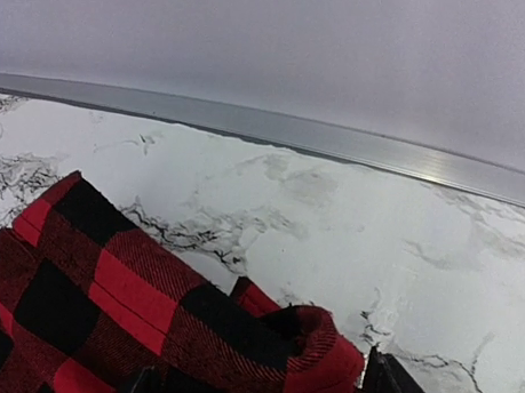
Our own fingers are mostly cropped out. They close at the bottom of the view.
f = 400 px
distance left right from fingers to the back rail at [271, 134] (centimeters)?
right 1.3
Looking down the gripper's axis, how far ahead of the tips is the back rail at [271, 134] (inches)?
6.4
